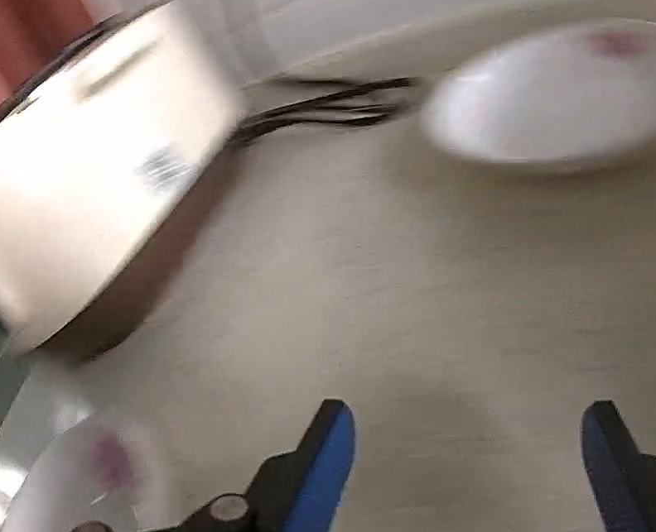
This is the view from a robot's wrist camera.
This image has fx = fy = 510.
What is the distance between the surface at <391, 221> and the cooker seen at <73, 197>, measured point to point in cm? 19.6 cm
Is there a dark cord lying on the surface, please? Yes, there is.
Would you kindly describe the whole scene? A gripper with black and blue fingers is held over a pale, plain surface. A cream-coloured appliance with a dark cord stands at the upper left, and white rounded dishes with pinkish marks are at the upper right and lower left. The picture is somewhat blurred, as if the camera were moving.
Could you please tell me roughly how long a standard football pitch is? A standard football pitch is roughly 105 metres long.
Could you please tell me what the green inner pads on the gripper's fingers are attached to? The pads are blue, not green; they're on black fingers.
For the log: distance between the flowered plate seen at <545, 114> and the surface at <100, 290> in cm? 29.1 cm
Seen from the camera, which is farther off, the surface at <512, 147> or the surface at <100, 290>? The surface at <100, 290>
